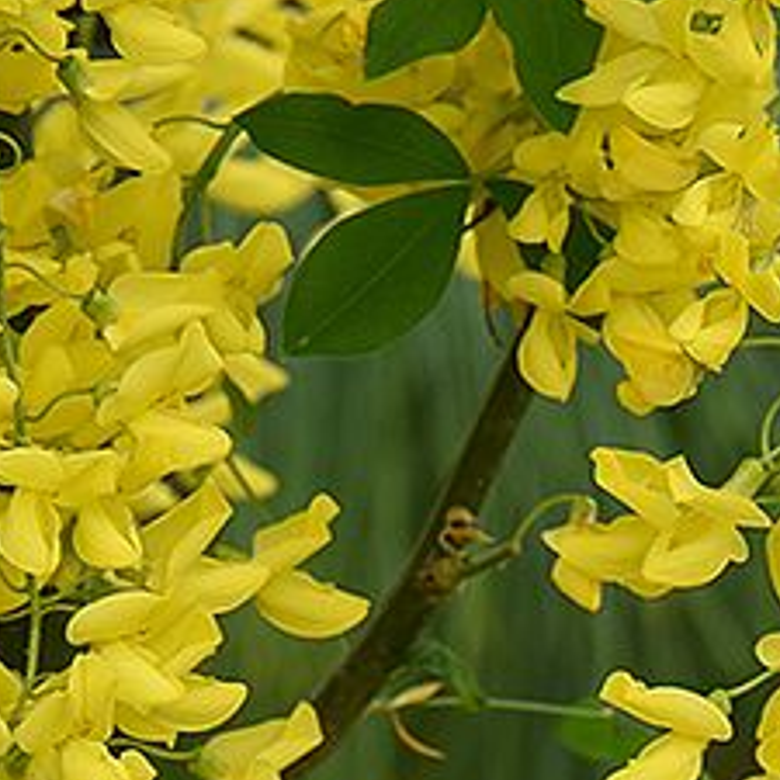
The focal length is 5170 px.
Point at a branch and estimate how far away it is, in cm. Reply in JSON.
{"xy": [424, 566], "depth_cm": 77.2}
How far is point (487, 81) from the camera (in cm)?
75.0
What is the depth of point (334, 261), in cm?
75.0
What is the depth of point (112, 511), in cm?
68.5
